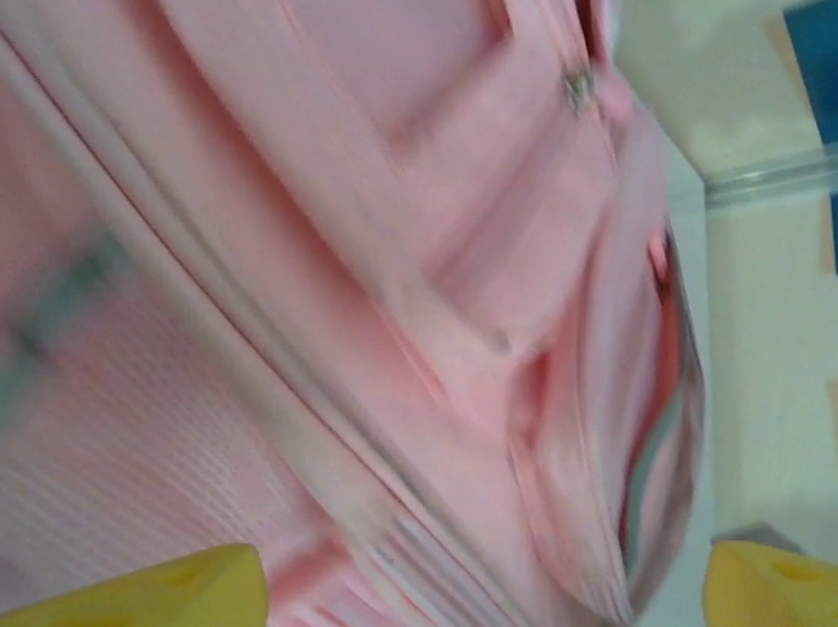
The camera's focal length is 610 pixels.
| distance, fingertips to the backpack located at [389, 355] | 61 millimeters |
